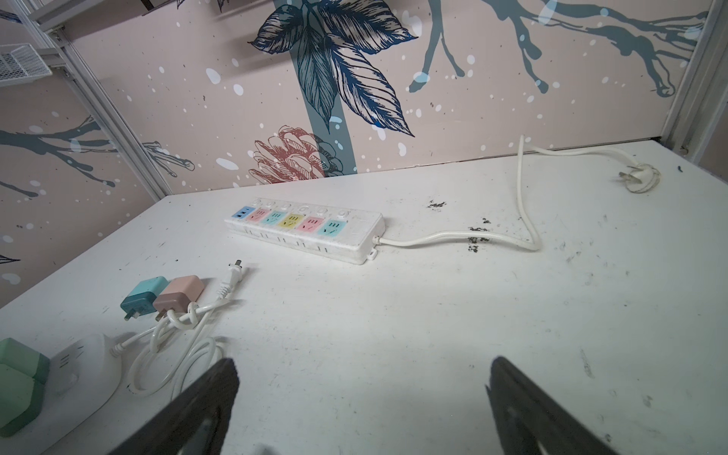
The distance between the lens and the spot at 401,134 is 54.8 cm.
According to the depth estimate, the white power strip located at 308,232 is 37.7 cm from the camera.
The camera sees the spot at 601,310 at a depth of 22.5 cm.
